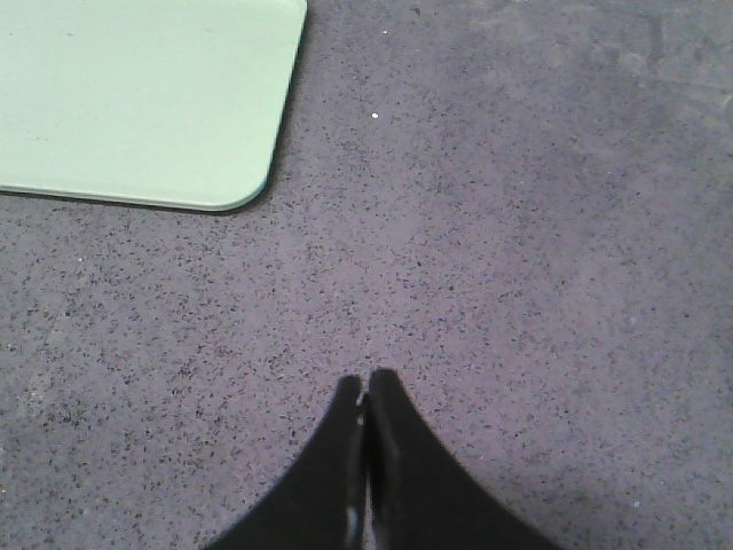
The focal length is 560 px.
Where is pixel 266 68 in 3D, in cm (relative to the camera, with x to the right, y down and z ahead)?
(-7.9, -15.9, 46.5)

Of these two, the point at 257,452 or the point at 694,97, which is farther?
the point at 694,97

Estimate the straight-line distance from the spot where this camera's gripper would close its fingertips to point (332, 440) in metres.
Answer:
0.03

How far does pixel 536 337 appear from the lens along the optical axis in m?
0.34

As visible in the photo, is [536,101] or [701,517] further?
[536,101]

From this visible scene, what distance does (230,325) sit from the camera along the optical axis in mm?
336

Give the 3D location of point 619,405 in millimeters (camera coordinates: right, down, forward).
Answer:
(144, 81, 320)

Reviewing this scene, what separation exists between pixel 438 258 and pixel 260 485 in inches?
6.86

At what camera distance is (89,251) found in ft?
1.18

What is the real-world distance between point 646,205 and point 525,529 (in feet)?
1.29

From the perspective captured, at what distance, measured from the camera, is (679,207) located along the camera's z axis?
0.40m

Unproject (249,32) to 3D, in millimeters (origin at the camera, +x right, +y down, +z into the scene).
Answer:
(-98, -197, 489)

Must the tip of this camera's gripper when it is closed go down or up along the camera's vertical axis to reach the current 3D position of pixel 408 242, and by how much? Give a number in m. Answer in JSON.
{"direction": "up", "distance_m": 0.045}

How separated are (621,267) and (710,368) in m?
0.08

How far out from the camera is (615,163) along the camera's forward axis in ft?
1.40

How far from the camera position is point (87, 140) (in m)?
0.41

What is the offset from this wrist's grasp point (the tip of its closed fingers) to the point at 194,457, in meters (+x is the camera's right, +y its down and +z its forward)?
(-0.090, 0.069, 0.177)

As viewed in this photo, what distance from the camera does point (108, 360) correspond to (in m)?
0.32

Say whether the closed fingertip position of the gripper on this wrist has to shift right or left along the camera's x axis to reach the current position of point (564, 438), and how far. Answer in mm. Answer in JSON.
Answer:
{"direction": "right", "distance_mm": 106}

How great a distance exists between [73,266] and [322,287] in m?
0.15

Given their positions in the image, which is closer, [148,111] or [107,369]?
[107,369]

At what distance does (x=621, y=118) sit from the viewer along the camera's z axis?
1.488 feet

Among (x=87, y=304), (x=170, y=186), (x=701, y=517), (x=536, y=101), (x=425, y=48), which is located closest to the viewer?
(x=701, y=517)

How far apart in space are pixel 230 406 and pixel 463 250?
176mm

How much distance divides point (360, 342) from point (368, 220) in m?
0.09

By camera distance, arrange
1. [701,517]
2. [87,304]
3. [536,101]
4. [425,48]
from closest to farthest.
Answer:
1. [701,517]
2. [87,304]
3. [536,101]
4. [425,48]

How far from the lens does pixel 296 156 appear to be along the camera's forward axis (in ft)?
1.36
